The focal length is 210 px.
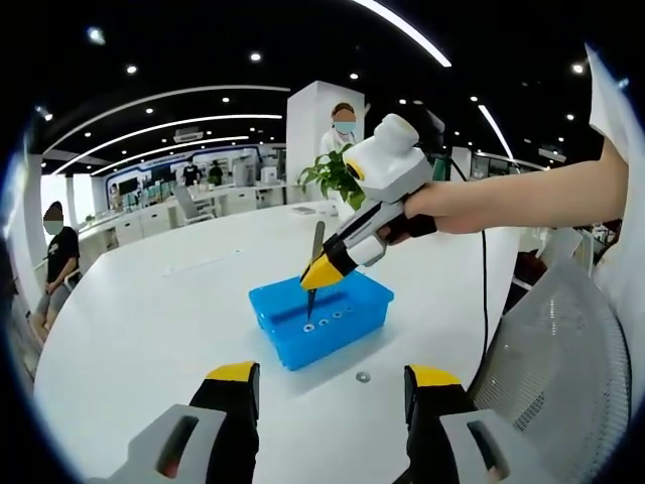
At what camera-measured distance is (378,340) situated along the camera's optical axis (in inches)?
10.74

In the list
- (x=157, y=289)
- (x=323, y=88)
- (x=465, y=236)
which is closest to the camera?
(x=157, y=289)

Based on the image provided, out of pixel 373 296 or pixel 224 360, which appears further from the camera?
pixel 373 296

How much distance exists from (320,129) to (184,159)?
11.390 ft

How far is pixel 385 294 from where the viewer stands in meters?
0.290

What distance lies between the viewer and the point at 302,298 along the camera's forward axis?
0.330 metres

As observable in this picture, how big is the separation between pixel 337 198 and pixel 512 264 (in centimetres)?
67.8

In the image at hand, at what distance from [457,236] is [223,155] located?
5.099 metres

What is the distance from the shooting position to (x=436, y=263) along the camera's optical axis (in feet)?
1.622

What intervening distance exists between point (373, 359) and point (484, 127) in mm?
4936

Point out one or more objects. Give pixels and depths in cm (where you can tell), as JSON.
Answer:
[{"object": "blue container", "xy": [293, 348], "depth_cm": 20.5}, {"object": "tweezers", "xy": [318, 238]}, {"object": "table", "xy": [152, 334]}]

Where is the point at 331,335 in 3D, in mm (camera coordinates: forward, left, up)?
(232, 3, -83)

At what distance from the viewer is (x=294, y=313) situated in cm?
31.6

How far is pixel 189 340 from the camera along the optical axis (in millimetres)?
247

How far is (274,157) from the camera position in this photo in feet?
14.556

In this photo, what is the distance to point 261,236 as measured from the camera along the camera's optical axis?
671mm

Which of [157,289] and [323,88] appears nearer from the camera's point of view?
[157,289]

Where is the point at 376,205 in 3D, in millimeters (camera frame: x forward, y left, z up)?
(232, -49, 65)
